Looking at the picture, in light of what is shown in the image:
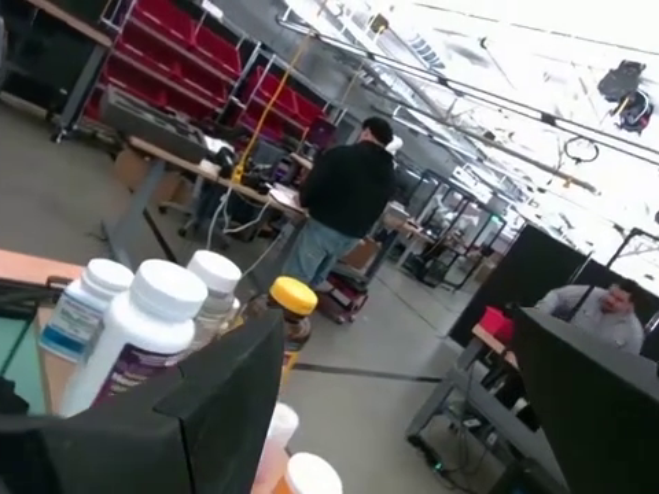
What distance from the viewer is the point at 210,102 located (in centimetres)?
438.2

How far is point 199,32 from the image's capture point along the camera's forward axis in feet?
13.702

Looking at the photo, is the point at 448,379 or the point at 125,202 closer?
the point at 448,379

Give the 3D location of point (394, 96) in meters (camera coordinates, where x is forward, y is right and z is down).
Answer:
(5.023, 0.749, -1.711)

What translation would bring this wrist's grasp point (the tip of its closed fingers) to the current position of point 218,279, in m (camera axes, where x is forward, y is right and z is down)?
(0.318, -0.121, 0.011)

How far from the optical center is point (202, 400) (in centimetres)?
6.5

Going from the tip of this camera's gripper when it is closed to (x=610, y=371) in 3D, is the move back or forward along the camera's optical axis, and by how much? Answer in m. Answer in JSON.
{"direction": "back", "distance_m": 0.039}

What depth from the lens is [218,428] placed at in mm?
70

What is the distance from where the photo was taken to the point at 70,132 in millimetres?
3916

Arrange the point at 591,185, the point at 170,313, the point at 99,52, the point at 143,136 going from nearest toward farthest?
the point at 170,313, the point at 143,136, the point at 99,52, the point at 591,185

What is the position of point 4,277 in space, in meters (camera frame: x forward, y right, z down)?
(0.636, -0.449, 0.043)

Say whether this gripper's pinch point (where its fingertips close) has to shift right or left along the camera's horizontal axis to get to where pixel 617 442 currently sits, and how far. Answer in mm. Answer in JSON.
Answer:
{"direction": "right", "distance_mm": 29}

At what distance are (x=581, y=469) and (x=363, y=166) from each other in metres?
2.472

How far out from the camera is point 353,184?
8.206 feet

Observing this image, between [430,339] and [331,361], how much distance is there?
190.2 cm

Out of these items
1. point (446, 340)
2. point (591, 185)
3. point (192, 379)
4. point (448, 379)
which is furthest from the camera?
point (446, 340)

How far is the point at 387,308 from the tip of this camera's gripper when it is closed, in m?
4.734

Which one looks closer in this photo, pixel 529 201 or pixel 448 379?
pixel 448 379

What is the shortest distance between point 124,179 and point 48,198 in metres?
0.894

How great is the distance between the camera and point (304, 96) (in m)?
4.792

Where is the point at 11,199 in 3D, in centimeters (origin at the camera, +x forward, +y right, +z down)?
(258.6, -178.4, -26.6)

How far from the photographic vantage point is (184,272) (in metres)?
0.347

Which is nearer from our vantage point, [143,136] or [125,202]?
[143,136]

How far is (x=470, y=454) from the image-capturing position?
2.495 metres

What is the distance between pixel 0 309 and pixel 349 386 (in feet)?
8.044

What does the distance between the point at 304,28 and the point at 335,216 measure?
318.4 centimetres

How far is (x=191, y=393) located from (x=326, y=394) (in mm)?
2673
